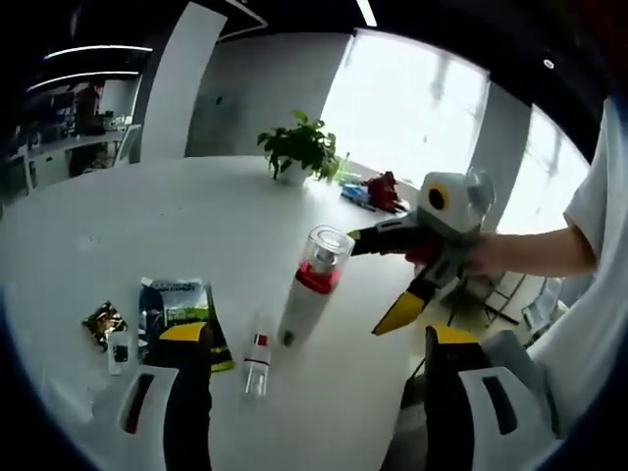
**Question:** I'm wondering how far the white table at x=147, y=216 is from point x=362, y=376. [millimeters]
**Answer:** approx 547 millimeters

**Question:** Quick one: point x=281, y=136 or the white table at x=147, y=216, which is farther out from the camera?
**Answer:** The more distant is point x=281, y=136.

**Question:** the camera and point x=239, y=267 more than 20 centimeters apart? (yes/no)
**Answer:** yes

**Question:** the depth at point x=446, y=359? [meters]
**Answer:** 0.065 meters or so.

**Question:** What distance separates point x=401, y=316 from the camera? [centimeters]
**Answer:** 16.5 centimeters from the camera.

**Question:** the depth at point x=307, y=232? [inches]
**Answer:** I'd estimate 22.3 inches.

